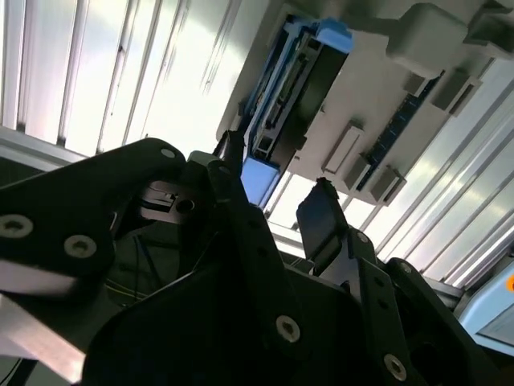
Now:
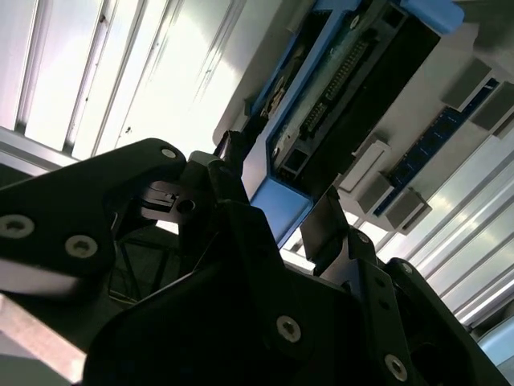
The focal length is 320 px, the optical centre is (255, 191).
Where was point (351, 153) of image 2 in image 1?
[303, 136]
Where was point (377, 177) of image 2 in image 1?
[358, 158]
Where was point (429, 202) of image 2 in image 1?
[407, 177]
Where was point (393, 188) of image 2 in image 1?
[369, 166]
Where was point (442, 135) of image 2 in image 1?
[405, 117]
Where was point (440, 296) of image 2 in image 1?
[431, 262]
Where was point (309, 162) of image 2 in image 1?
[275, 144]
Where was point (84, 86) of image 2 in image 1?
[109, 103]
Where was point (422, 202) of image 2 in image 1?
[397, 176]
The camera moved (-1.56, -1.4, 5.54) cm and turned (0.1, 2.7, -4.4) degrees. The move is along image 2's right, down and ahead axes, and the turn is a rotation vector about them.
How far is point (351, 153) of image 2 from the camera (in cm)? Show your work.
Match in image 1: (303, 136)
Lens distortion: small
With the camera's turn undone = (303, 136) rotated by (-0.1, -2.7, 4.4) degrees = (292, 140)
Shift in x = 292 - 351 = -59 px
Pixels from centre = 292 - 255 = 37 px
Depth = (focal length · move right - pixels from centre · move ahead) / shift = (320 · (-1.56) - 37 · 5.54) / (-59) = (-499.2 - 204.98) / (-59) = -704.18 / (-59) = 11.9 cm
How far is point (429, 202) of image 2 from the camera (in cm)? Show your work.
Match in image 1: (407, 177)
Lens distortion: small
With the camera's turn undone = (407, 177) rotated by (-0.1, -2.7, 4.4) degrees = (390, 189)
Shift in x = 390 - 429 = -39 px
Pixels from centre = 390 - 255 = 135 px
Depth = (focal length · move right - pixels from centre · move ahead) / shift = (320 · (-1.56) - 135 · 5.54) / (-39) = (-499.2 - 747.9) / (-39) = -1247.1 / (-39) = 32.0 cm
